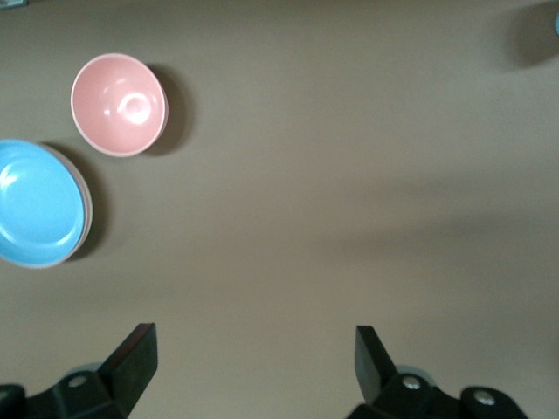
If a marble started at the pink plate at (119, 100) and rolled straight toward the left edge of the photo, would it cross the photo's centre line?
no
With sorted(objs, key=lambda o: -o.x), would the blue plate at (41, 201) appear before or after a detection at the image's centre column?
after
